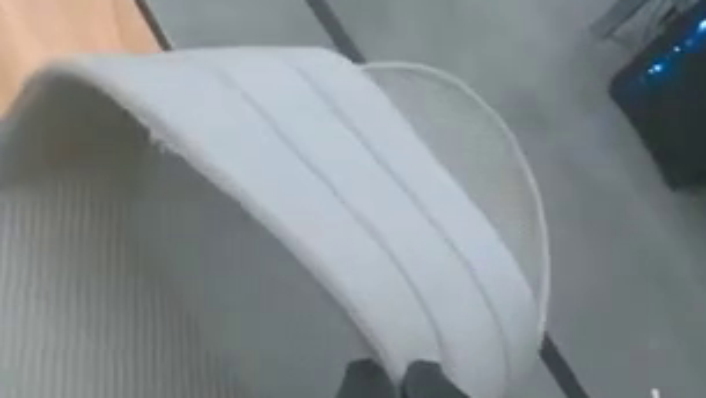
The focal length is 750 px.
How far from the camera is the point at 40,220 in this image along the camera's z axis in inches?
6.20

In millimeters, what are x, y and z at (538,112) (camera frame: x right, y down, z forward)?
(595, -275, 2525)

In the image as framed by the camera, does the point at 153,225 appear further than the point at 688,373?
No

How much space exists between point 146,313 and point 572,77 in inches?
109.31

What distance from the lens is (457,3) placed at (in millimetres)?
2653

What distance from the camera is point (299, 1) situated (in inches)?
86.65

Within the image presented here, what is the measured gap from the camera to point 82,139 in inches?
6.39

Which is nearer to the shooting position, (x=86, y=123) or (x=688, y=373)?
(x=86, y=123)

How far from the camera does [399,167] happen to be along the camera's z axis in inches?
5.89

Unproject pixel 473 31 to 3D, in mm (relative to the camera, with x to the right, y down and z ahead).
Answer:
(395, -552, 2609)

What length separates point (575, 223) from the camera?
7.517ft

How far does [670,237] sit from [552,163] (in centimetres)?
49.8

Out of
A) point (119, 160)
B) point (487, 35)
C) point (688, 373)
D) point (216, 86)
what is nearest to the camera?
point (216, 86)

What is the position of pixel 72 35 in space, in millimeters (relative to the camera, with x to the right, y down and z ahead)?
(-164, -95, 443)

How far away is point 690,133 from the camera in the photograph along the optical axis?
102.86 inches

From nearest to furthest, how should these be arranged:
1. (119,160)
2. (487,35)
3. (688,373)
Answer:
(119,160) < (688,373) < (487,35)

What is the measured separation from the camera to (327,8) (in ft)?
7.353

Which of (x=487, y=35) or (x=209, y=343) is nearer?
(x=209, y=343)

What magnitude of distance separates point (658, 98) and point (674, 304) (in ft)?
2.489

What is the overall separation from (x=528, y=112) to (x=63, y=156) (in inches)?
95.55

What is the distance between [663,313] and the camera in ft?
7.427

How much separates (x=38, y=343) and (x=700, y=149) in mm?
2746
